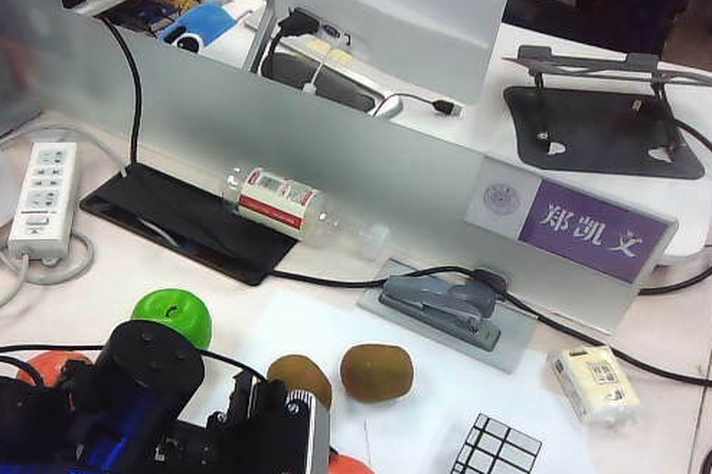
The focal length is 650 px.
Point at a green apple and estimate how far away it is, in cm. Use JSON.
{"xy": [176, 309], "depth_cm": 63.0}
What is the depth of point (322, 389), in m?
0.610
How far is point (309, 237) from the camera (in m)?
0.786
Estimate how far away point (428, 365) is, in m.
0.689
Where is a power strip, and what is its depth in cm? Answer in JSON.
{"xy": [39, 234], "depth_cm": 72.8}
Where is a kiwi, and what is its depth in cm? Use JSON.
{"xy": [375, 370], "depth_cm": 62.3}
